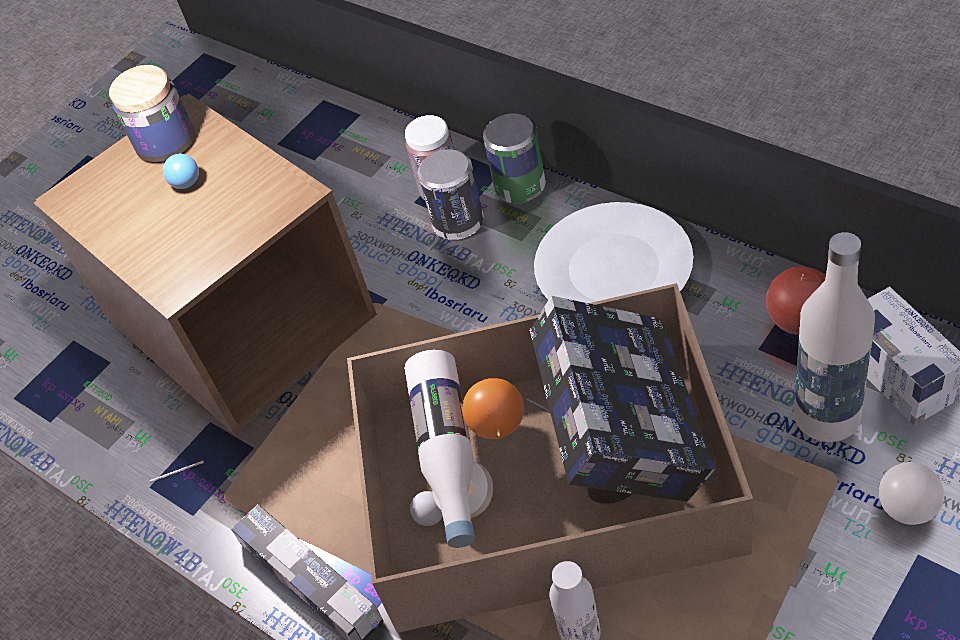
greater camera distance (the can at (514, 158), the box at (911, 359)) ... The can.
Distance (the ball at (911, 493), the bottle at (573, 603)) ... 0.4 meters.
